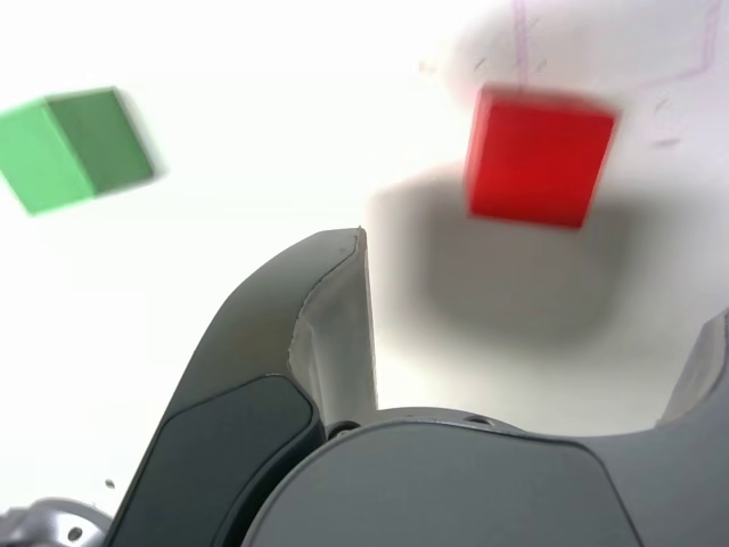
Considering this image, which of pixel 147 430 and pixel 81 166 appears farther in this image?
pixel 147 430

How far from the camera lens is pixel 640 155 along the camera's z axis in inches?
6.82

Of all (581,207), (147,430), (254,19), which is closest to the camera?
(581,207)

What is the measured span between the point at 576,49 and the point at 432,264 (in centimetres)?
10.3

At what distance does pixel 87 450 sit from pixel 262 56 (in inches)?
12.62

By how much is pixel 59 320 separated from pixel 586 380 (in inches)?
12.08

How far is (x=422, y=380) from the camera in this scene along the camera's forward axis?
0.809ft

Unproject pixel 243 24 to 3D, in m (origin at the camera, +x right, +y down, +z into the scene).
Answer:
(-0.047, -0.099, 0.174)

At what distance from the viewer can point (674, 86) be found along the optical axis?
0.525 feet

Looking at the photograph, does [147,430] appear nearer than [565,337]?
No

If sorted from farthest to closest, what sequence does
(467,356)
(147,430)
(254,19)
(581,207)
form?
(147,430), (467,356), (254,19), (581,207)

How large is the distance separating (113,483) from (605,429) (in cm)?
35.9

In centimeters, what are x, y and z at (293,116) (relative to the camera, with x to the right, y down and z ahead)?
(-2.9, -6.7, 18.9)

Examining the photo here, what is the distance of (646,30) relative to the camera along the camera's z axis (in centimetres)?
15.4

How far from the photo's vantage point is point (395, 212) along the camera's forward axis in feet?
0.662

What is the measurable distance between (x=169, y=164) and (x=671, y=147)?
0.214 metres

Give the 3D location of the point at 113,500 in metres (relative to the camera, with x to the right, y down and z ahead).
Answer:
(-0.205, 0.187, 0.364)

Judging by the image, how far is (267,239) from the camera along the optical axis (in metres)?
0.220

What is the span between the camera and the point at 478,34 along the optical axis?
0.163m

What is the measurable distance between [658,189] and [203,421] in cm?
19.0

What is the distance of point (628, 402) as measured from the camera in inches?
9.09

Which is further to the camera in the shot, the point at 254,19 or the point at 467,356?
the point at 467,356

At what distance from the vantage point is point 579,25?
15.6 cm
